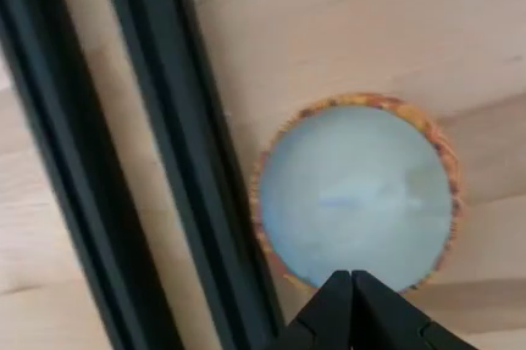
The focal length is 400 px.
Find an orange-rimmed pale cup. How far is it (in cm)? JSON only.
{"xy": [338, 155], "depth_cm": 12.9}
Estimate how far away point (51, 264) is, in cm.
19.1
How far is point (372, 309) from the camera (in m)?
0.080
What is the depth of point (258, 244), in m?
0.162
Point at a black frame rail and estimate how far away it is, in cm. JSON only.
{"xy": [29, 18], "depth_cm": 15.7}
